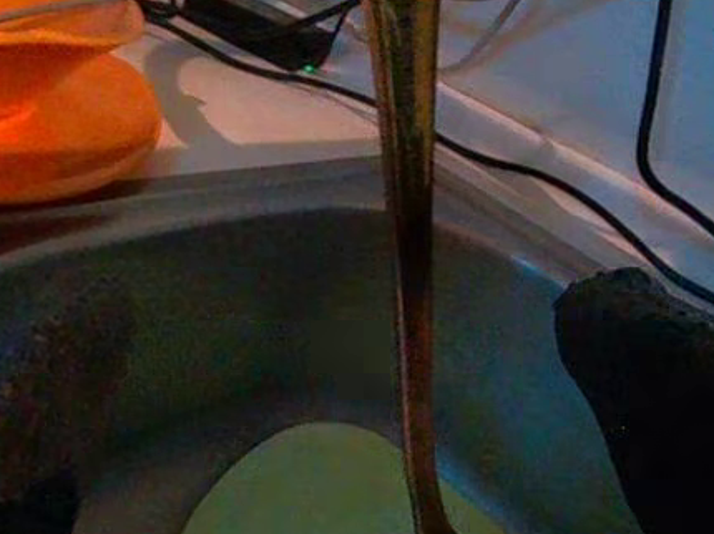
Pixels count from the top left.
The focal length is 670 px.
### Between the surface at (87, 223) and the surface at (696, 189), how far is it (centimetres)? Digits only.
35

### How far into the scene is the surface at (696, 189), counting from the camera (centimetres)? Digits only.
41

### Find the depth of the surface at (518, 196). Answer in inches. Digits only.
18

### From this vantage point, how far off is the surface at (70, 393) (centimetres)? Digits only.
8

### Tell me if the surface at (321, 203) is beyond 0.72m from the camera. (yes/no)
no

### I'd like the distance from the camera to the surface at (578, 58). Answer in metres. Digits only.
0.44

